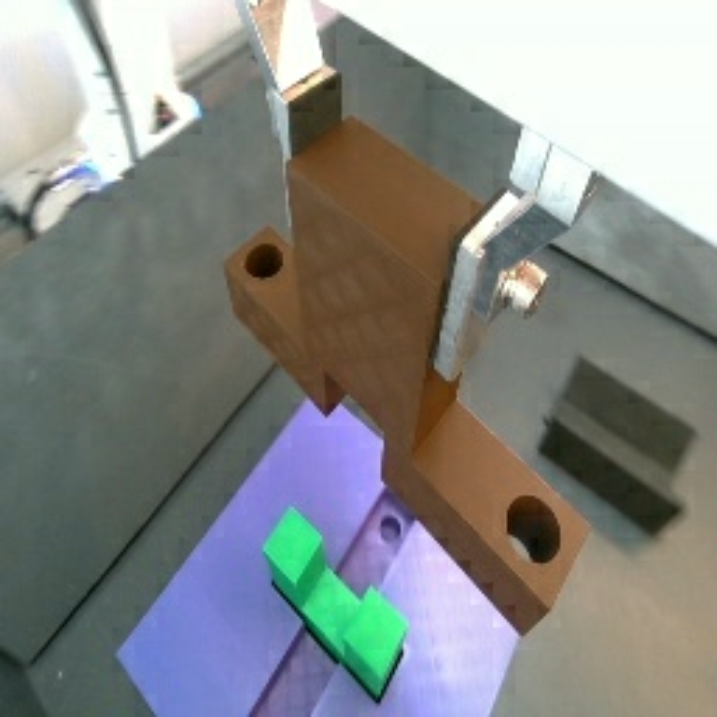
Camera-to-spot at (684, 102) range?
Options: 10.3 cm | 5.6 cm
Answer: 5.6 cm
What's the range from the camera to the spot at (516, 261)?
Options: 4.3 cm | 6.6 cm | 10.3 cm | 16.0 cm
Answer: 10.3 cm
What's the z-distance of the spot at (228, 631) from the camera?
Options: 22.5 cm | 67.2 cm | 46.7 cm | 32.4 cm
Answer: 32.4 cm
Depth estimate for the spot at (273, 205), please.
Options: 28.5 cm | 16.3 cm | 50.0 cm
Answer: 50.0 cm
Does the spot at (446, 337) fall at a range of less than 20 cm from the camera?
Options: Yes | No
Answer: Yes
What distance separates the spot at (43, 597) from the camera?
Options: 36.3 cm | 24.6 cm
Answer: 36.3 cm
